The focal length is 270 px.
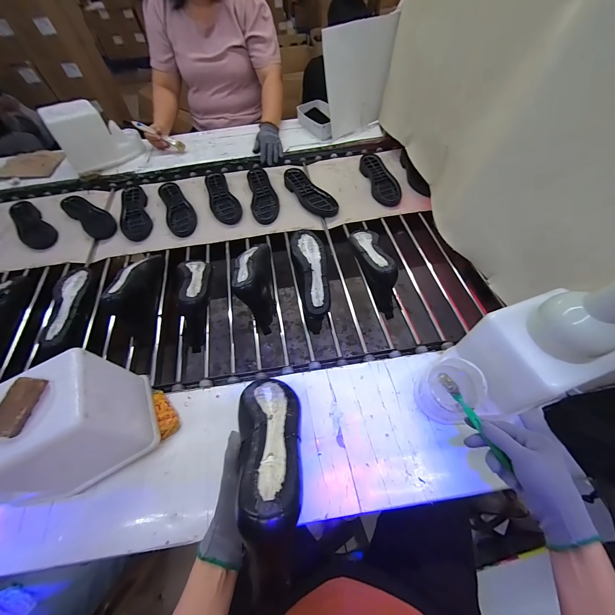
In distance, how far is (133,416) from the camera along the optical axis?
1.472 feet

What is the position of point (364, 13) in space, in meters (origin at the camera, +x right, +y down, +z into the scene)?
(0.308, -1.595, 1.473)

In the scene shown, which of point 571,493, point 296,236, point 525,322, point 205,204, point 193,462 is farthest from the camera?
point 205,204

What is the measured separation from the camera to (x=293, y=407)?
14.17 inches

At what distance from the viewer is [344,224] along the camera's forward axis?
820 mm

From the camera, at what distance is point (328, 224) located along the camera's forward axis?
2.709 feet

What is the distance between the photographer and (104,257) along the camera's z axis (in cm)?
79.7

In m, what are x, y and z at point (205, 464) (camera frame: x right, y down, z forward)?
(-0.174, 0.267, 0.462)

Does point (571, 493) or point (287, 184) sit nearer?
point (571, 493)

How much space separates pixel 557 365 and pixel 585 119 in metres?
0.36

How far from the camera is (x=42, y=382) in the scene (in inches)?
13.77

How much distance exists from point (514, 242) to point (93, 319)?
968 mm

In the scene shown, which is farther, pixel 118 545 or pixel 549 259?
pixel 549 259

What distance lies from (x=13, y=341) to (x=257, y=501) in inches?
31.21

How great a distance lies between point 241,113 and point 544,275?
1.17 metres

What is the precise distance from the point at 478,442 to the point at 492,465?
0.097 feet

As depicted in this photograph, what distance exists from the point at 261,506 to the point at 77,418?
27.0 cm

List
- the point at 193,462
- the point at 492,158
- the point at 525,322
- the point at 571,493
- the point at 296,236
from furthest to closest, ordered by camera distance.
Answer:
the point at 296,236
the point at 492,158
the point at 193,462
the point at 525,322
the point at 571,493

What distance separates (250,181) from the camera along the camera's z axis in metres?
0.92

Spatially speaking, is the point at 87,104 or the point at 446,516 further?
the point at 87,104

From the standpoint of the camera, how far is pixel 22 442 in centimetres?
33.5

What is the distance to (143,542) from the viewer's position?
40.5 cm

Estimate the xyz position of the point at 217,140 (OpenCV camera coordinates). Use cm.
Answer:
(-34.1, -63.3, 102.7)
